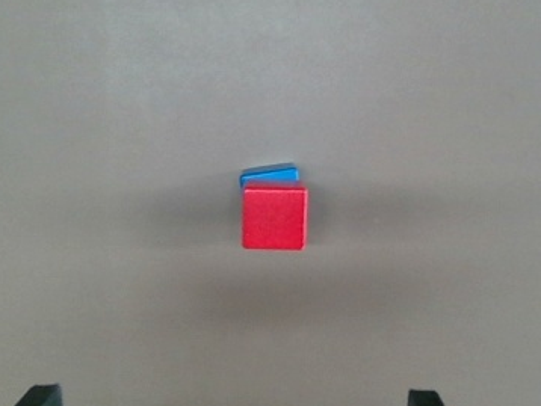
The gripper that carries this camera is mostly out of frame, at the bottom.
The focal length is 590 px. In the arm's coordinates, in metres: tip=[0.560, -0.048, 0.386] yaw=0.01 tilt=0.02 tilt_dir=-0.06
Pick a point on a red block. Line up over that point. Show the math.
Red block: at (272, 206)
Where the gripper would land: (253, 223)
Error right in the image ≈ 0.015 m
Error up in the image ≈ 0.013 m
Image right, in the arm's axes = (cos(yaw), sin(yaw)) = (cos(0.01), sin(0.01)) = (1.000, 0.010)
Image up, in the arm's axes = (-sin(yaw), cos(yaw)) = (-0.010, 1.000)
Move = error right × image right + error up × image up = 0.015 × (1.000, 0.010) + 0.013 × (-0.010, 1.000) = (0.015, 0.013) m
Goal = tip + move = (0.560, -0.048) + (0.015, 0.013) = (0.575, -0.035) m
Length of the move = √(0.015² + 0.013²) = 0.01985 m
Lined up already (within 0.02 m)? 0.01985 < 0.02, so yes
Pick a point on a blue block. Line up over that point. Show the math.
Blue block: at (272, 172)
Where the gripper would land: (253, 223)
Error right in the image ≈ 0.016 m
Error up in the image ≈ 0.034 m
Image right, in the arm's axes = (cos(yaw), sin(yaw)) = (cos(0.01), sin(0.01)) = (1.000, 0.010)
Image up, in the arm's axes = (-sin(yaw), cos(yaw)) = (-0.010, 1.000)
Move = error right × image right + error up × image up = 0.016 × (1.000, 0.010) + 0.034 × (-0.010, 1.000) = (0.016, 0.034) m
Goal = tip + move = (0.560, -0.048) + (0.016, 0.034) = (0.576, -0.014) m
Length of the move = √(0.016² + 0.034²) = 0.038 m
Lined up already (within 0.02 m)? 0.038 ≥ 0.02, so no
